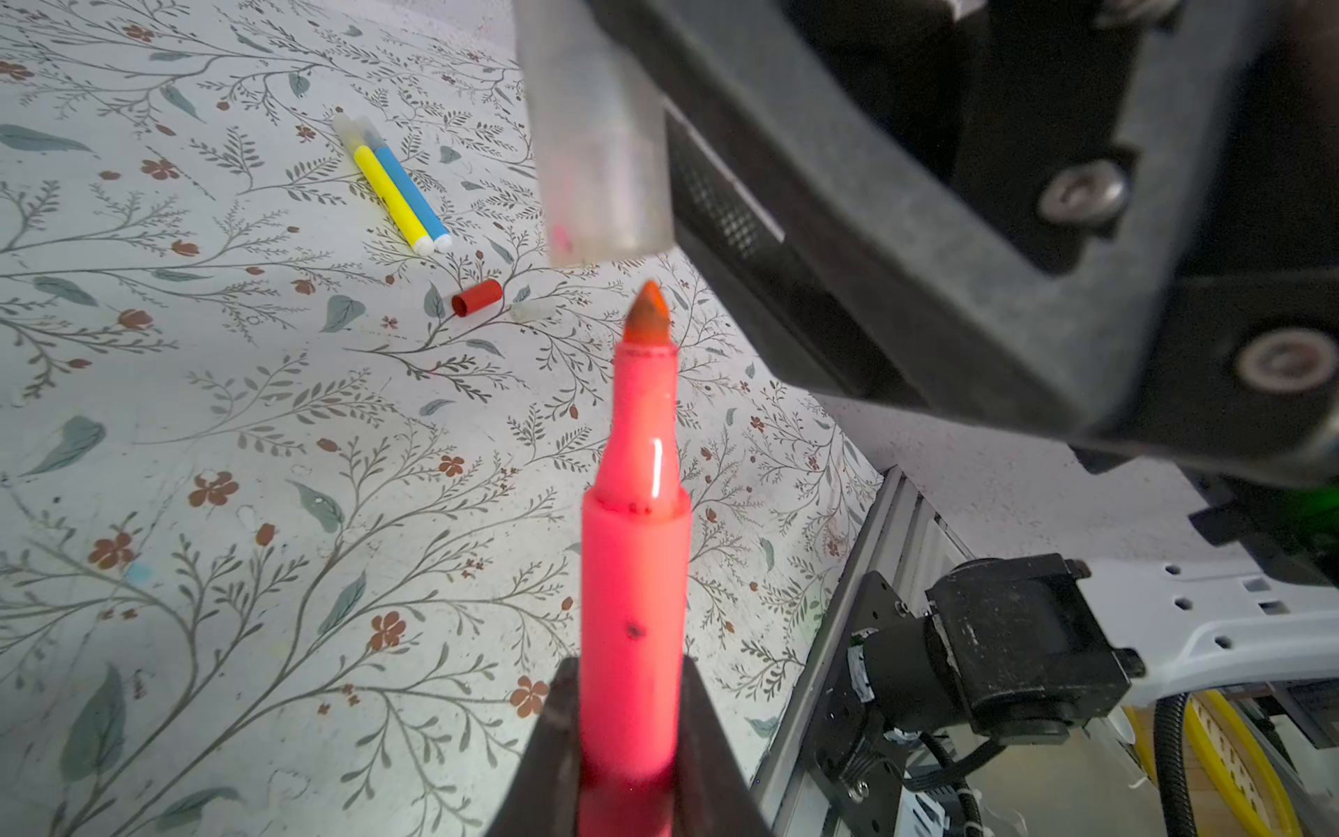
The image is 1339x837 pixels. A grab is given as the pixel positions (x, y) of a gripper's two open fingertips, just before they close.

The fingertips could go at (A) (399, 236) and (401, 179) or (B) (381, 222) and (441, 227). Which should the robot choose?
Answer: B

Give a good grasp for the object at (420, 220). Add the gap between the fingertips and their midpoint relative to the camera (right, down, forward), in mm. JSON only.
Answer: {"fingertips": [[355, 206], [439, 206]], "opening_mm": 67, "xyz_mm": [-177, -150, 363]}

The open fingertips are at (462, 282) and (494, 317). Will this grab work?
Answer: Yes

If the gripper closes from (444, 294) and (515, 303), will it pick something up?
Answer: No

